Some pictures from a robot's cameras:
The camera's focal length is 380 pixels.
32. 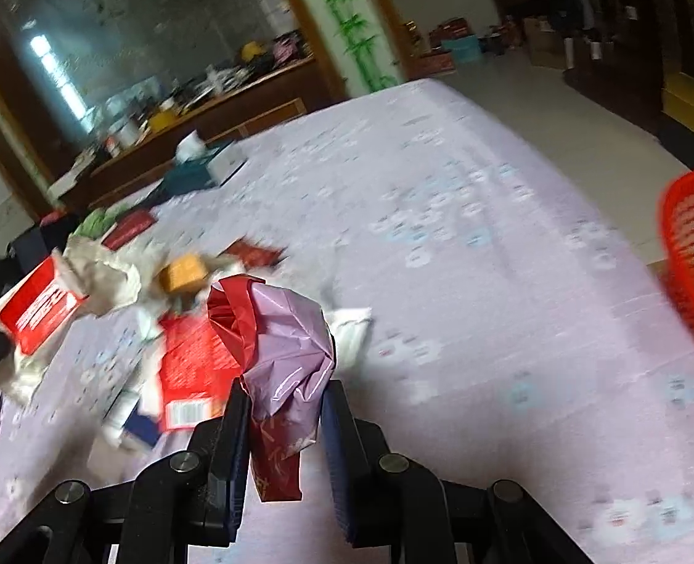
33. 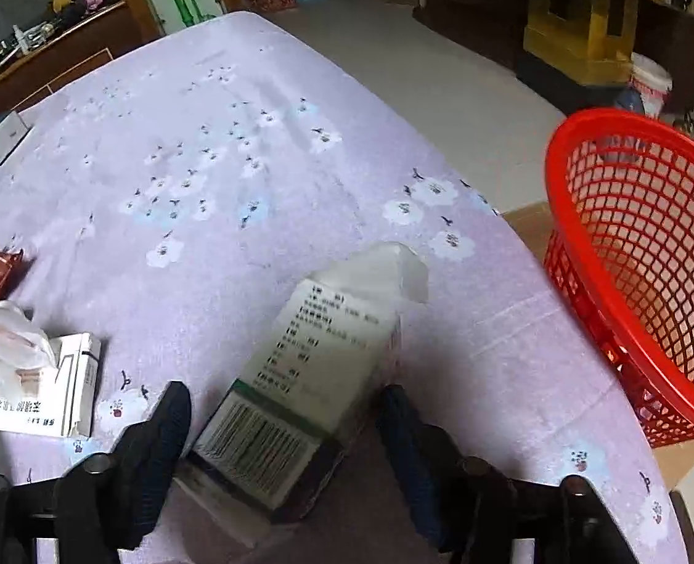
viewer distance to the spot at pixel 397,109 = 164.2 cm
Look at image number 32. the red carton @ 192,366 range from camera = 20.7 cm
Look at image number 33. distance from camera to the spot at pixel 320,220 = 18.2 cm
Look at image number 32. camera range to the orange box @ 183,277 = 31.8 cm
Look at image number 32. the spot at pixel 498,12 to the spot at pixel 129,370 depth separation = 315.2 cm
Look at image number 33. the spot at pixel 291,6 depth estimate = 311.7 cm
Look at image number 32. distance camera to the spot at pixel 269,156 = 65.1 cm
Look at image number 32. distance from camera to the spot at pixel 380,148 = 50.1 cm
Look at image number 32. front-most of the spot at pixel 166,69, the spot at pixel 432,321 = The spot at pixel 432,321
